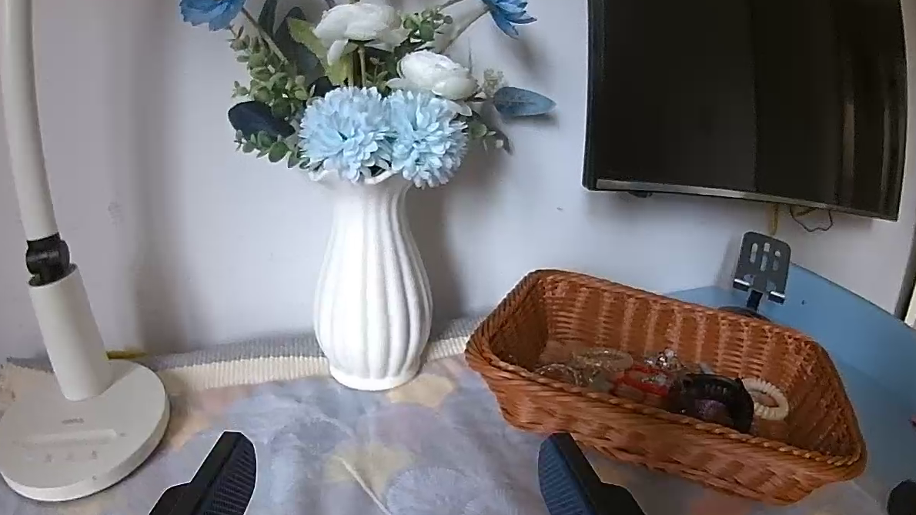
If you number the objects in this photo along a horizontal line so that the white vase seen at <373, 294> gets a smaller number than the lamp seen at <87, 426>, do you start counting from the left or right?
right
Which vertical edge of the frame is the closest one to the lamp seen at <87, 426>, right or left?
left
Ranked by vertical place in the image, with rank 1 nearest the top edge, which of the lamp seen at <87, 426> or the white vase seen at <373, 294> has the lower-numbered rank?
the white vase
